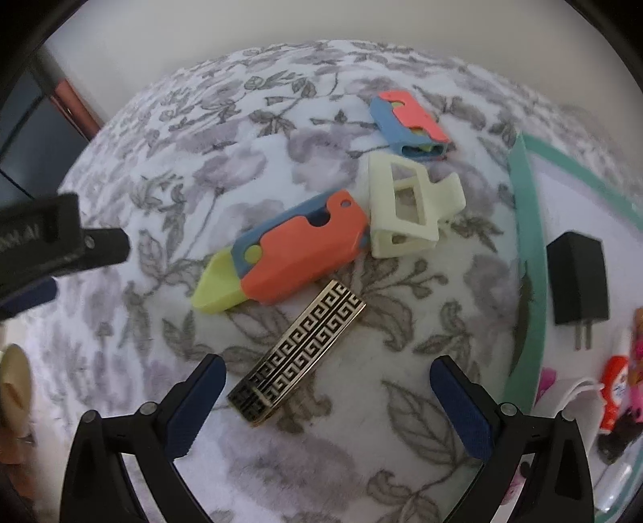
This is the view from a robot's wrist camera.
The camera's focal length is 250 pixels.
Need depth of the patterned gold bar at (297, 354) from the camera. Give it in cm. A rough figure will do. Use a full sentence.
The patterned gold bar at (297, 354) appears at a camera distance of 11 centimetres.
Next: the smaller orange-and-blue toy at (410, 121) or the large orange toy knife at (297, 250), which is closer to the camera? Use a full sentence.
Between the large orange toy knife at (297, 250) and the smaller orange-and-blue toy at (410, 121), the nearer to the camera turns out to be the large orange toy knife.
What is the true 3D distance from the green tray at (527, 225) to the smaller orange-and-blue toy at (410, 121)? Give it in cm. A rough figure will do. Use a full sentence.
Going straight from the green tray at (527, 225) to the smaller orange-and-blue toy at (410, 121) covers 10 centimetres.
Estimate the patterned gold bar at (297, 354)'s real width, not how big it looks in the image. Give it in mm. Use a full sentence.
The estimated width of the patterned gold bar at (297, 354) is 19 millimetres.
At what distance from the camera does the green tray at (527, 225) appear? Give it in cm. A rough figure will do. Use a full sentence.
Measured from the camera, the green tray at (527, 225) is 11 centimetres away.
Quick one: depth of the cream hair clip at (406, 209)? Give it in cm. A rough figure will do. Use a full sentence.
The distance between the lens and the cream hair clip at (406, 209) is 11 centimetres.
